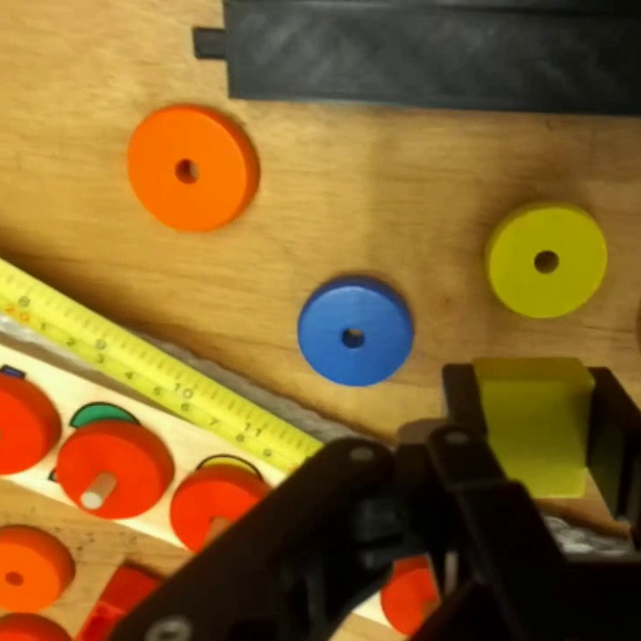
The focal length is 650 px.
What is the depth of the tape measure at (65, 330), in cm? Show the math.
True size ≈ 1.5 cm
Edge pixels: (57, 345), (80, 304)
Size in pixels = sqrt((80 - 57)^2 + (345 - 304)^2) = 47 px
Distance = focal length * true size / size in pixels = 650 * 1.5 / 47 = 20.7 cm
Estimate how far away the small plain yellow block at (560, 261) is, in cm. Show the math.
True size ≈ 3.7 cm
Edge pixels: (486, 261), (606, 261)
Size in pixels = 606 - 486 = 120 px
Distance = focal length * true size / size in pixels = 650 * 3.7 / 120 = 20.0 cm
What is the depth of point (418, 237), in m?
0.209
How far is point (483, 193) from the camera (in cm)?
20.3
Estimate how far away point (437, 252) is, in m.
0.211
